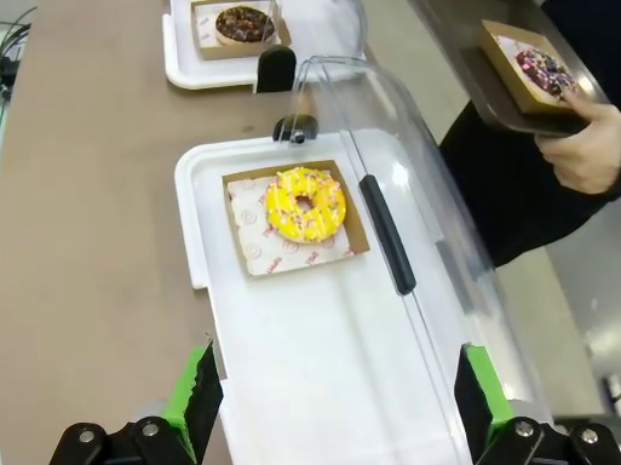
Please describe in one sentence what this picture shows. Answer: A gripper with black and green fingers is positioned above a white tray with an open clear cover, on which a yellow-iced donut sits in a small cardboard box, while other boxed donuts appear nearby and a person holds a tray at the right.
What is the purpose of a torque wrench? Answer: A torque wrench is used to tighten a fastener to a specified torque.
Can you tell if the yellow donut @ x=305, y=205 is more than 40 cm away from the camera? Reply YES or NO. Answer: YES.
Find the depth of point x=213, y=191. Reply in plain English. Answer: Roughly 51.0 cm from the viewpoint.
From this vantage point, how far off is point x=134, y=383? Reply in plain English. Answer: Looks like 40.5 cm.
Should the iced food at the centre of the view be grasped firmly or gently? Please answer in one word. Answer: Gently
